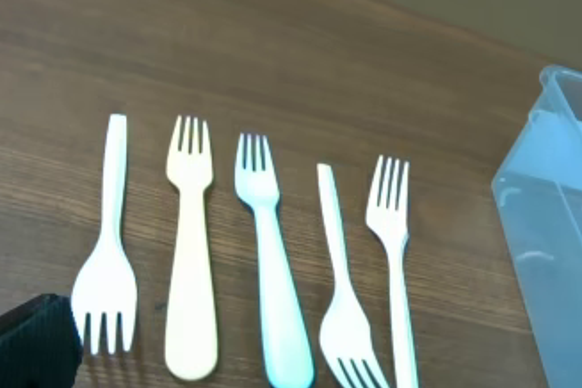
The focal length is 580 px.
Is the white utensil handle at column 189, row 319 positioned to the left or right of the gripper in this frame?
left
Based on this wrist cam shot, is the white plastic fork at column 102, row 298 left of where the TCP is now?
Yes
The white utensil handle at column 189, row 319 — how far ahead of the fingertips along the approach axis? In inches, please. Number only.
4.8
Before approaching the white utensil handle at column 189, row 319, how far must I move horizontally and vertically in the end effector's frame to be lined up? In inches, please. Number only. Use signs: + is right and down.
-2.9, 4.8
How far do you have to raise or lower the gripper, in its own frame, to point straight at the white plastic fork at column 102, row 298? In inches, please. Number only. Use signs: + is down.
4.3
